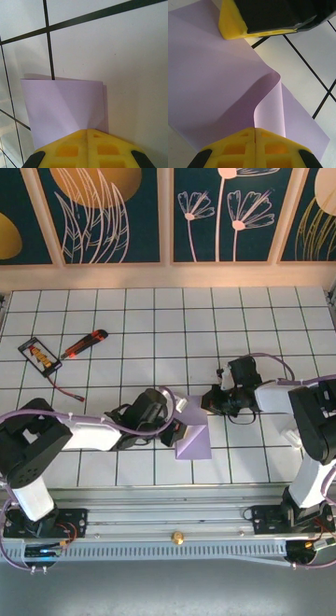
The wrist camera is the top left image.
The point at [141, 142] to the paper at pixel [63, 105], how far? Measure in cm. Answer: It comes to 5.8 cm.
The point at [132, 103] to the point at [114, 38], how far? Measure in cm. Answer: It comes to 3.3 cm.
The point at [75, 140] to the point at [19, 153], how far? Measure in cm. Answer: It comes to 17.8 cm.
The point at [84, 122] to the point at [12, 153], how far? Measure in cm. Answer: It comes to 21.0 cm.
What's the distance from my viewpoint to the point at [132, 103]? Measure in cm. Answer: The point at [132, 103] sits about 6.9 cm away.
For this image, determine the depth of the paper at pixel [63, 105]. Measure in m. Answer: Somewhere near 0.104 m.
